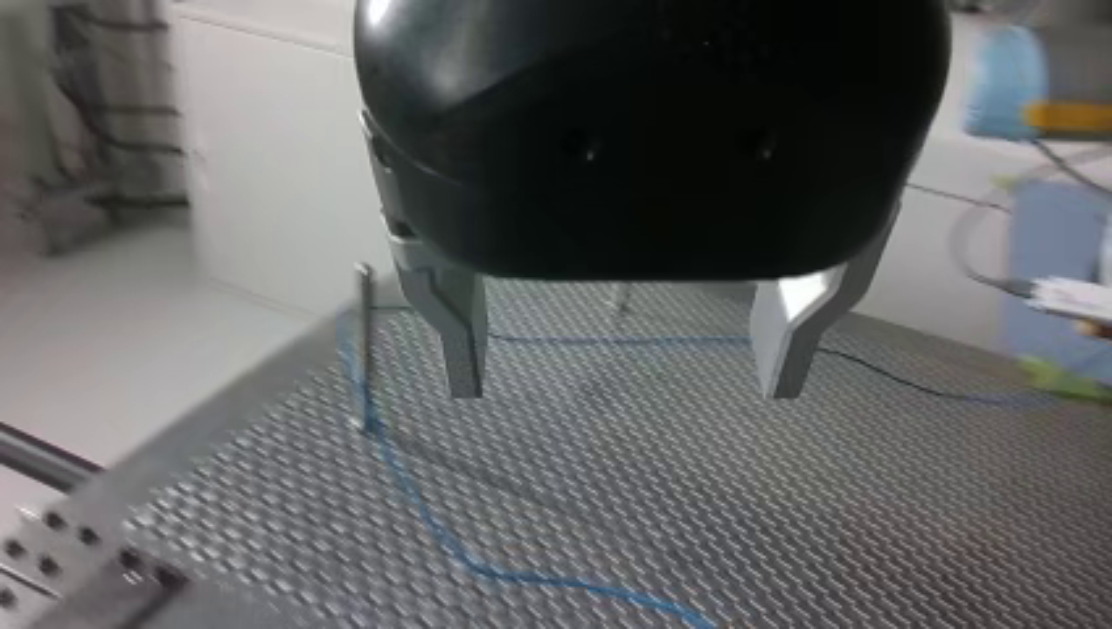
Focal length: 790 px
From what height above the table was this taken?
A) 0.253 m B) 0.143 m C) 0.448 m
C
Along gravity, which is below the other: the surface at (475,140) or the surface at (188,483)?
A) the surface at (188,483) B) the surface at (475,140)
A
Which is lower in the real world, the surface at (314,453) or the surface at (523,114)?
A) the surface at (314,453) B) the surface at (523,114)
A
